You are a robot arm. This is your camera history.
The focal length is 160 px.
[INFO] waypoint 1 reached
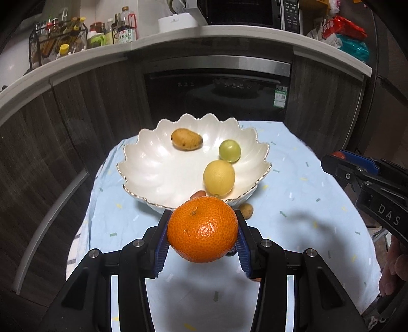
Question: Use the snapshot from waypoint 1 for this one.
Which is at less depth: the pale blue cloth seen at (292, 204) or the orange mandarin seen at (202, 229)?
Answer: The orange mandarin

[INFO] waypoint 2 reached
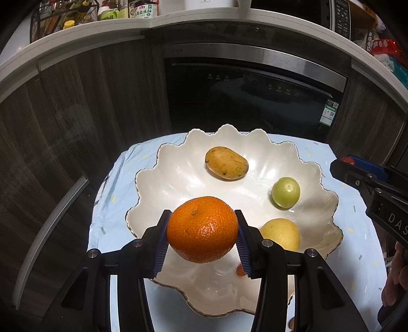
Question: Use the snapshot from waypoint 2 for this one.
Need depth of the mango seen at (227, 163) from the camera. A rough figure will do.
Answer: ~24 cm

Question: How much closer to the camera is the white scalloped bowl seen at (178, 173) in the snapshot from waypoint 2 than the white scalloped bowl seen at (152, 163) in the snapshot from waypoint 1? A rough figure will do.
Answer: 9 cm

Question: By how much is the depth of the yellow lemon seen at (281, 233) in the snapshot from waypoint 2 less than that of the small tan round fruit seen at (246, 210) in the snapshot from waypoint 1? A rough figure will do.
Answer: 8 cm

